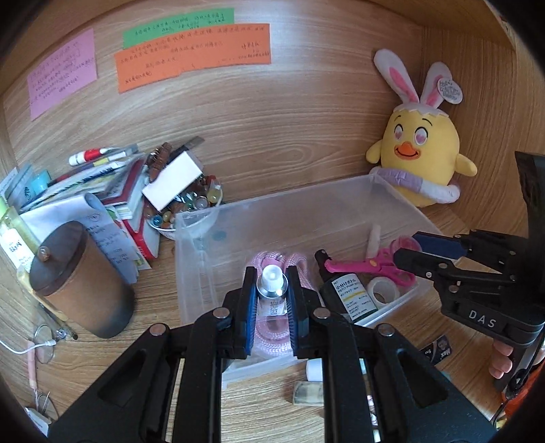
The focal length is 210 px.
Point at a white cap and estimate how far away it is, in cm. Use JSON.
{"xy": [271, 277], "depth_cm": 10.0}
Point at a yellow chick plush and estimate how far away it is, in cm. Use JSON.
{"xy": [419, 154], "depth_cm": 24.5}
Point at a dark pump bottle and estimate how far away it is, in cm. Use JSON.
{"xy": [343, 292], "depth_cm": 16.7}
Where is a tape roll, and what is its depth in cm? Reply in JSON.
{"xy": [381, 286], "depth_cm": 18.6}
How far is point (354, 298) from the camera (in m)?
0.161
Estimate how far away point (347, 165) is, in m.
0.376
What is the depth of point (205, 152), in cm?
28.2
